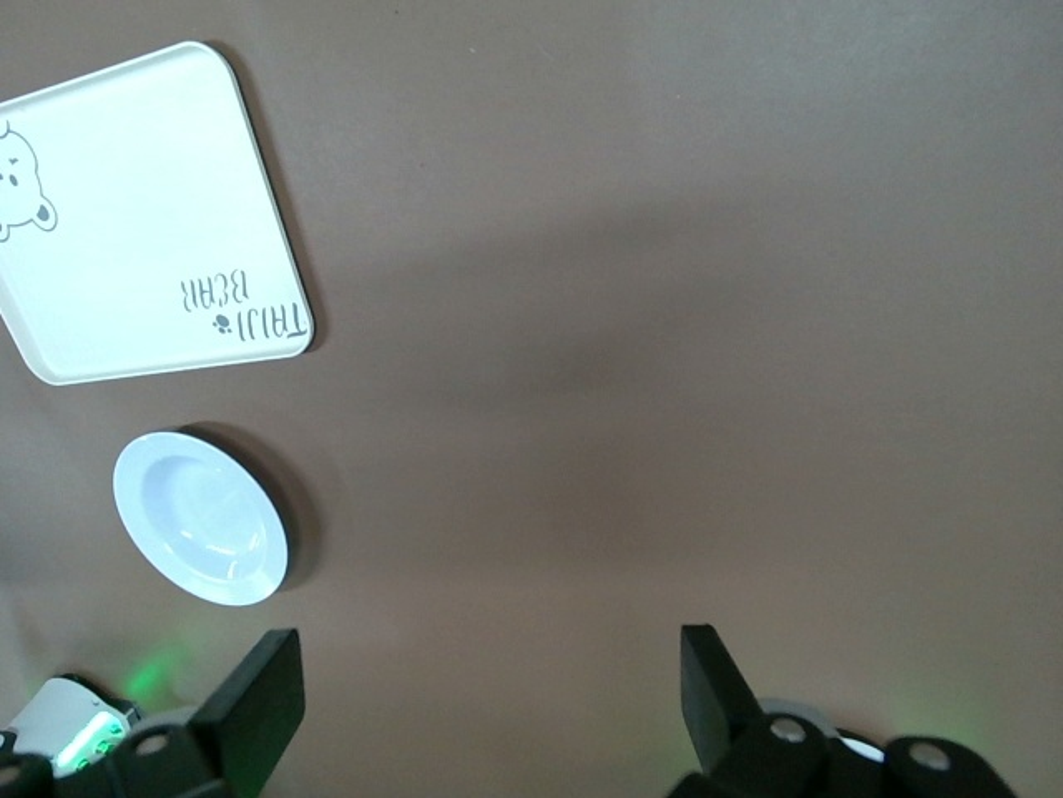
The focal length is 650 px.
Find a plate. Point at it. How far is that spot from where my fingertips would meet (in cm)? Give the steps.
Where the fingertips would meet: pixel (493, 635), depth ≈ 16.4 cm
Plate: pixel (196, 514), depth ≈ 72.5 cm
Forward = object depth - fingertip depth = 72.5 - 16.4 = 56.1 cm
Right of the fingertips ≈ -37.4 cm
Down from the fingertips ≈ 6.8 cm
Distance = √(forward² + right² + down²) = √(56.1² + (-37.4)² + 6.8²) = 67.8 cm
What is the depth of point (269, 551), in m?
0.690
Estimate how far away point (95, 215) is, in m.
0.606
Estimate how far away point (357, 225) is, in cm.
53.8
